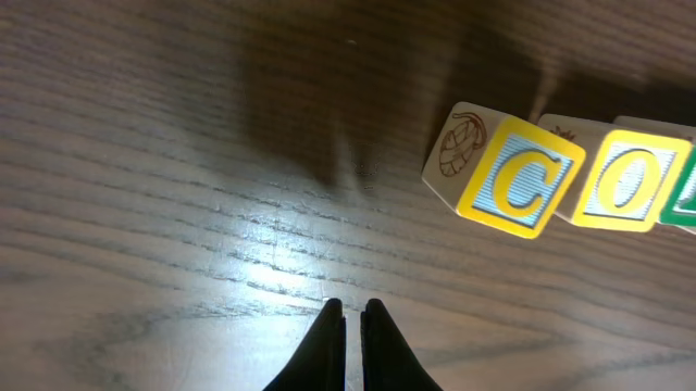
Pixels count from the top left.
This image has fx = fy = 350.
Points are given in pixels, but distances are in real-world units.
Query: What distance separates the spot at pixel column 57, row 275 from the spot at pixel column 311, row 270? Reply in plain English.
Result: The 3D distance between the spot at pixel column 57, row 275 and the spot at pixel column 311, row 270 comes to 8.8 centimeters.
Query: Is the separation between the spot at pixel column 526, row 74 and the camera under 25 centimeters? Answer yes or no.
Result: yes
Query: What distance is the spot at pixel column 399, row 125 from the camera at? Reply in plain English.
Result: The spot at pixel column 399, row 125 is at a depth of 11.8 centimeters.
